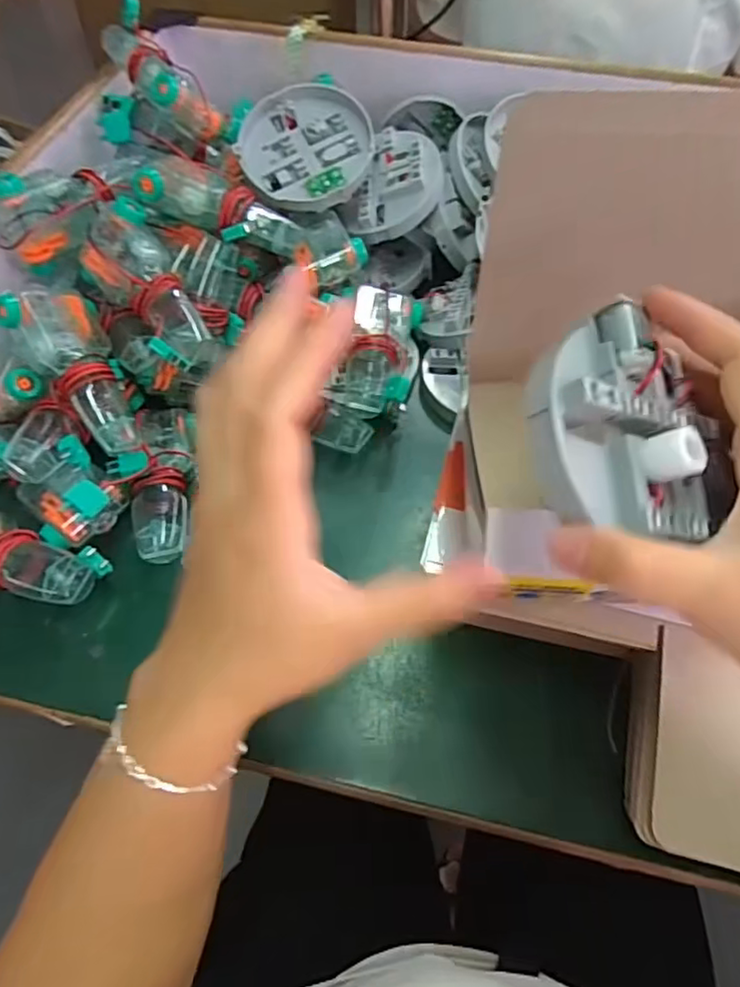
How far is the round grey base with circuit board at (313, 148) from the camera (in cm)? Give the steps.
Endpoints: (236, 147), (374, 147)
Physical span ≈ 10.9 cm
Span in the image = 374 - 236 = 138 px
Focal length ≈ 610 px
Depth = focal length * physical span / span in the image = 610 * 10.9 / 138 = 48.2 cm
